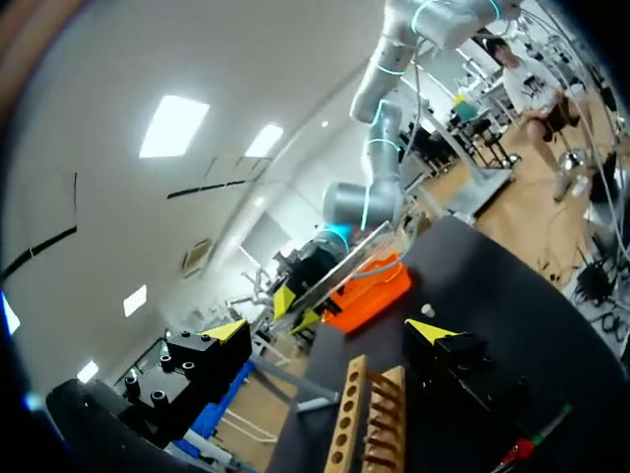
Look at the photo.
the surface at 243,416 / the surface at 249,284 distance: 4.10 m
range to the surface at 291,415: 0.43 m
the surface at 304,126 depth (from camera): 3.52 m
